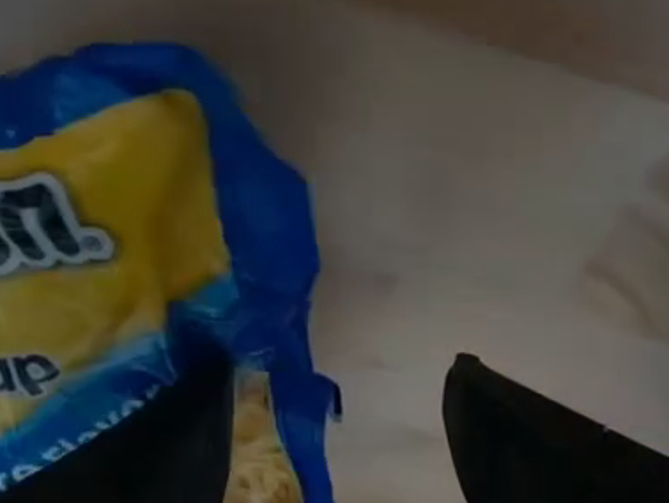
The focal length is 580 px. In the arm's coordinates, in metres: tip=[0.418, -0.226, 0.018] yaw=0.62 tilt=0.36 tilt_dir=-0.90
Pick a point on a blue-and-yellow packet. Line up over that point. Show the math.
Blue-and-yellow packet: pixel (252, 344)
Going straight down, the gripper lands at: (335, 298)
Gap right in the picture ≈ -0.017 m
Gap up in the picture ≈ 0.012 m, after correcting for the viewing angle (in raw pixels, the point is below the landing spot)
Picture right, in the arm's axes = (cos(yaw), sin(yaw)) = (cos(0.62), sin(0.62)) = (0.814, 0.581)
Picture up, in the arm's axes = (-sin(yaw), cos(yaw)) = (-0.581, 0.814)
Move = gap right × picture right + gap up × picture up = -0.017 × (0.814, 0.581) + 0.012 × (-0.581, 0.814) = (-0.021, 0.000) m
Goal = tip + move = (0.418, -0.226) + (-0.021, 0.000) = (0.397, -0.226) m
Distance to move = √((-0.021)² + 0.000²) = 0.021 m
Lined up before the move (within 0.02 m)? 0.021 ≥ 0.02, so no
